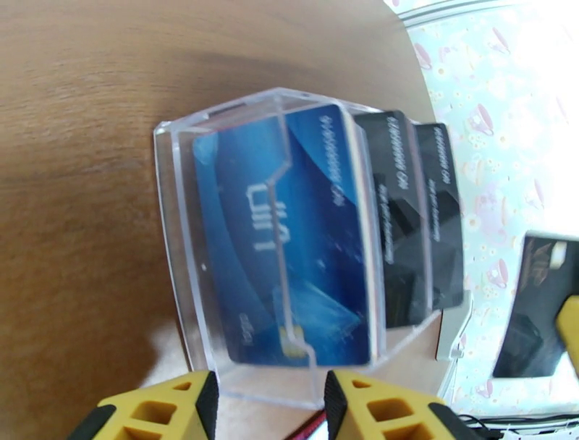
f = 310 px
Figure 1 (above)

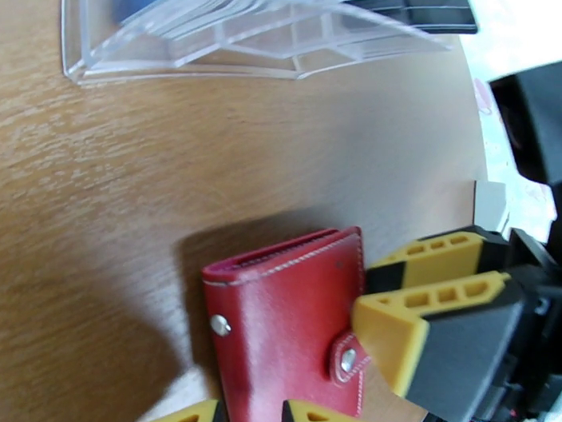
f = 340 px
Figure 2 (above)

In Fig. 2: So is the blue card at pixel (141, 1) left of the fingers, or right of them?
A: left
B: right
A

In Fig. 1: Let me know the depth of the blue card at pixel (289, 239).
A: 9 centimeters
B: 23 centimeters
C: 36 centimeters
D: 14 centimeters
A

